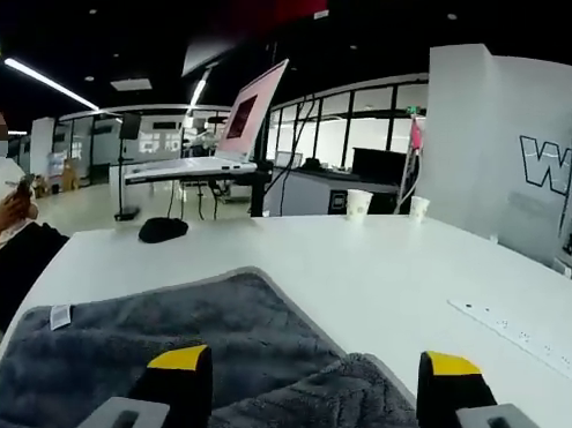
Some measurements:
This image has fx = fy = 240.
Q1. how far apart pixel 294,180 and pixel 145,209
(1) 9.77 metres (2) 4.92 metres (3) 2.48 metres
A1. 3

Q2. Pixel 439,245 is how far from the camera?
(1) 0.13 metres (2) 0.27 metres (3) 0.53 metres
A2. 3

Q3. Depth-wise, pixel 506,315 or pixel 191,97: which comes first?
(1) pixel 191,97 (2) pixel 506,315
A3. 2

